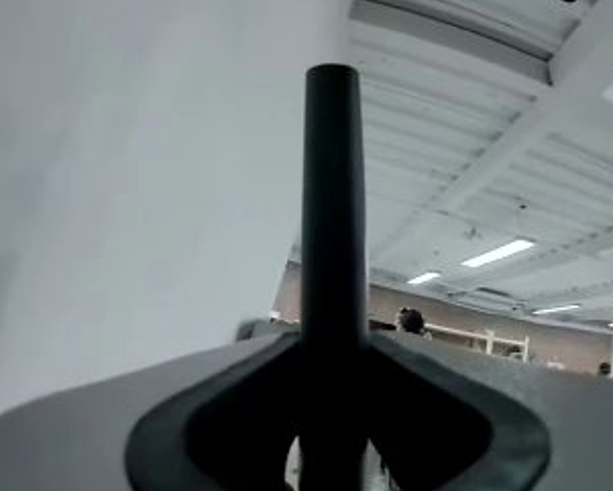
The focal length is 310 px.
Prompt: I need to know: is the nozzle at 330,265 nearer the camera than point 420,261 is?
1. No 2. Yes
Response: 2. Yes

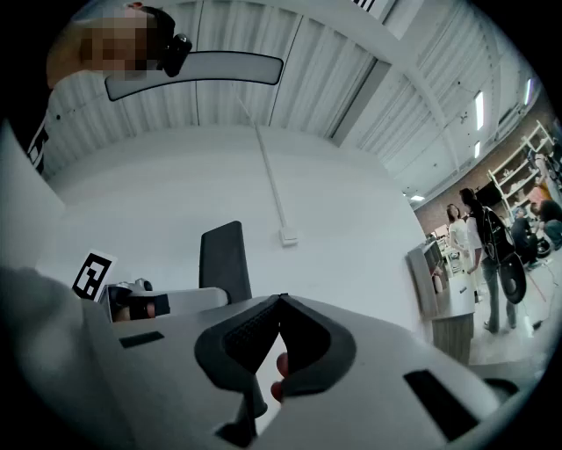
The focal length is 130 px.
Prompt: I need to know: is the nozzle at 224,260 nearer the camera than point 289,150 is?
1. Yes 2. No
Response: 1. Yes

